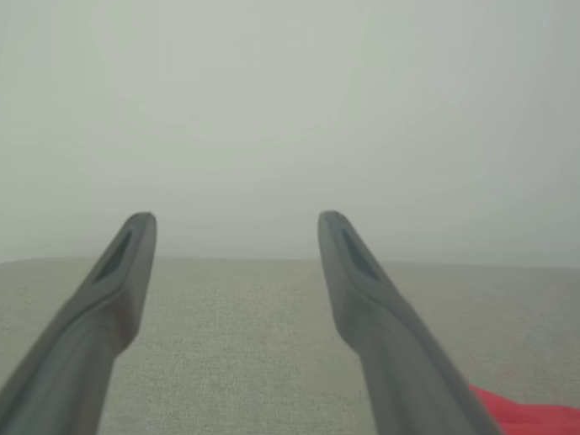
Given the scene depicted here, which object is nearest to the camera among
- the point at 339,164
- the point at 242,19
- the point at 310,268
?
the point at 310,268

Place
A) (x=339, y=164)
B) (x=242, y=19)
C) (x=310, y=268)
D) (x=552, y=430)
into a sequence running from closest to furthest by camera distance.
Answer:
(x=552, y=430) → (x=310, y=268) → (x=242, y=19) → (x=339, y=164)

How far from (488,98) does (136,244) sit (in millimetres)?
683

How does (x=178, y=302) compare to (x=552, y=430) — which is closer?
(x=552, y=430)

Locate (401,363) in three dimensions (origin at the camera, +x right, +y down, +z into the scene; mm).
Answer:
(17, 23, 67)

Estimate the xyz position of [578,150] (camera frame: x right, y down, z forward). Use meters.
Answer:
(0.467, -0.110, 0.695)

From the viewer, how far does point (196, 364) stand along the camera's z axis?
0.338 m

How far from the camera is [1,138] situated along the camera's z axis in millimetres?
602

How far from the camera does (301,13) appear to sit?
1.901ft

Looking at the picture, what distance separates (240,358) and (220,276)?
14.8 centimetres

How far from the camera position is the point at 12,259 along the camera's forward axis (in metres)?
0.677

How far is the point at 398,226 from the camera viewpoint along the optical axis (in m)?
0.714

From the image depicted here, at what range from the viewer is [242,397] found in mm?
311

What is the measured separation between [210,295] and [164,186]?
0.278 meters

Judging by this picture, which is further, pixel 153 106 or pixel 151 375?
pixel 153 106

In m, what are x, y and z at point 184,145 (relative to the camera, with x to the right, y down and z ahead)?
(-0.163, -0.114, 0.632)

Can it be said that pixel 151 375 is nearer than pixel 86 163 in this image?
Yes

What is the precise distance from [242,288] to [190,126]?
29.1cm

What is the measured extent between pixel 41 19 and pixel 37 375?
656 mm

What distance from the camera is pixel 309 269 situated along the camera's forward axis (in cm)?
50.7

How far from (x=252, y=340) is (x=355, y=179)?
376 mm

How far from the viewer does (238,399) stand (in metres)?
0.309

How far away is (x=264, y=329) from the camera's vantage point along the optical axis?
387 millimetres
